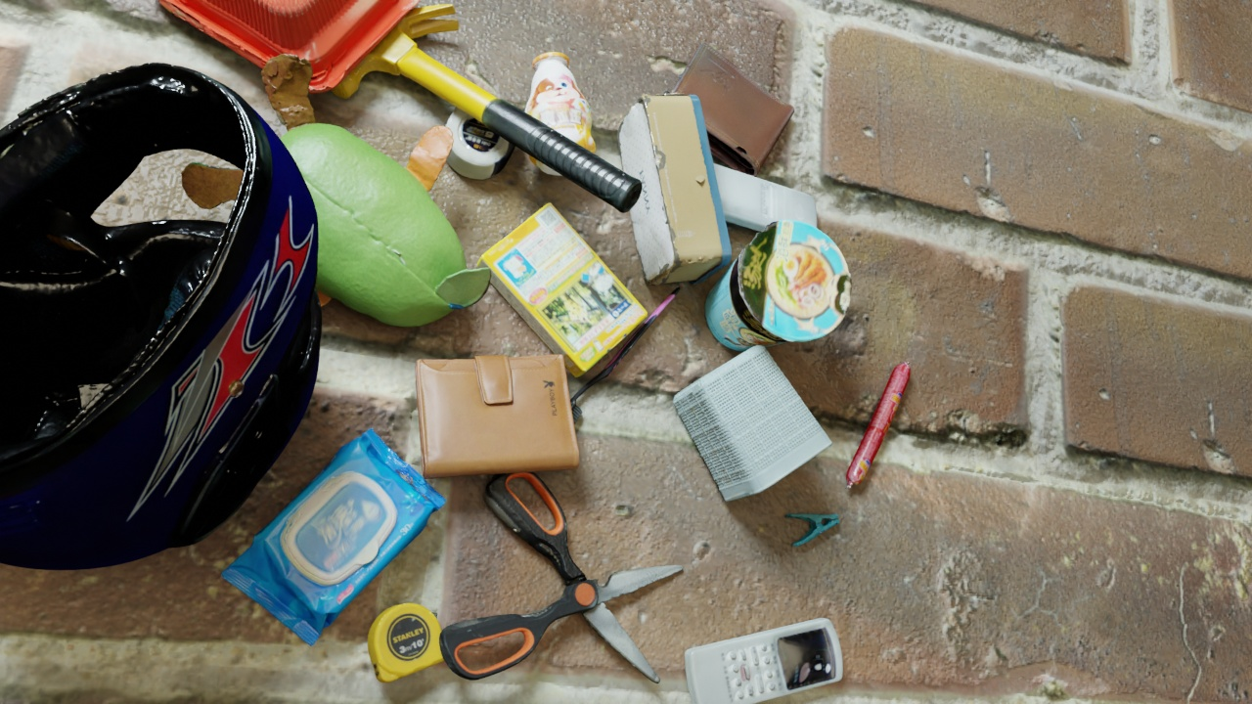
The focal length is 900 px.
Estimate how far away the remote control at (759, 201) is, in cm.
90.3
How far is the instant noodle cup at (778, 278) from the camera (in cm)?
83.4
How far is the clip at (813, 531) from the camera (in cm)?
86.0
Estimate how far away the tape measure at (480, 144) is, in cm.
82.6
